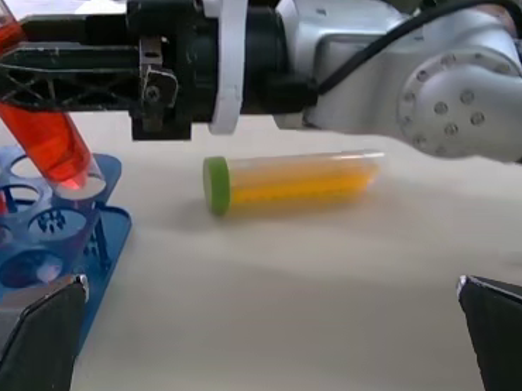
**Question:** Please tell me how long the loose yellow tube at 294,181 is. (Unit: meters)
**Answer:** 0.113 metres

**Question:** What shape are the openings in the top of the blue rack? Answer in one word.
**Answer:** Round

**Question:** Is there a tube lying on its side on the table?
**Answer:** Yes, a tube is lying on its side on the table.

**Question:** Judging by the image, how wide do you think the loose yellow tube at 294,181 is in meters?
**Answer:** 0.035 metres

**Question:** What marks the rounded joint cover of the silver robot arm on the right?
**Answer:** A ring of small round bolts

